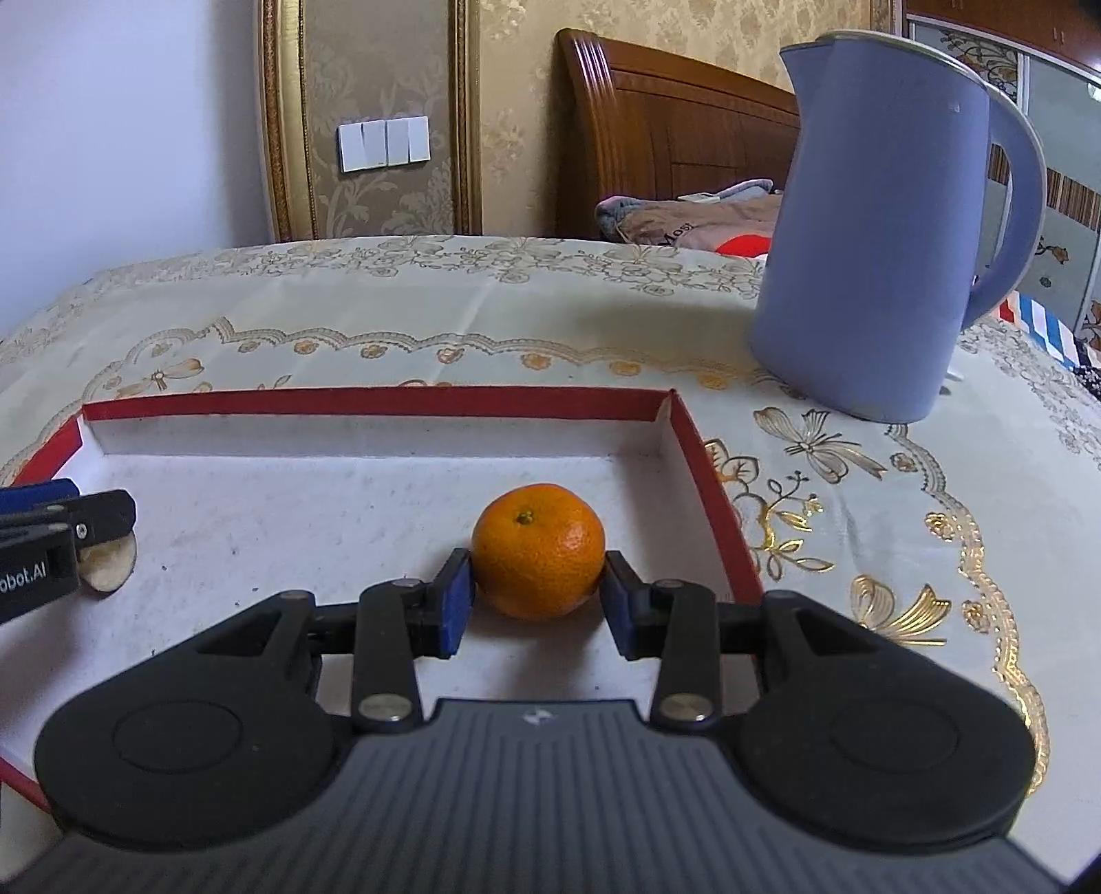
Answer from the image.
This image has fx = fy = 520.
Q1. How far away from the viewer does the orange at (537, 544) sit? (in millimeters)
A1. 127

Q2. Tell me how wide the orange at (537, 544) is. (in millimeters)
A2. 35

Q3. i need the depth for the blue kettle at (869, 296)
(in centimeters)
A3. 23.8

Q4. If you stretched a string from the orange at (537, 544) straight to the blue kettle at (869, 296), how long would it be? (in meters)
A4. 0.243

